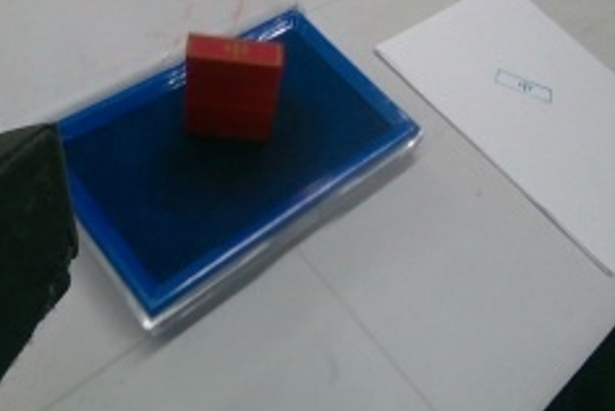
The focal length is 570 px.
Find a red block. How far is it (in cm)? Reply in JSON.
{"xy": [234, 66], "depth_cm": 19.5}
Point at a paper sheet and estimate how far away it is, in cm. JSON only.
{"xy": [524, 90], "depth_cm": 28.6}
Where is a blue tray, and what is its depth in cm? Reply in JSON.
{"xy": [189, 200], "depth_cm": 20.5}
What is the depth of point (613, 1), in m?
0.340
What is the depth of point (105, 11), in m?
0.220
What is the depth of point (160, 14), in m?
0.236
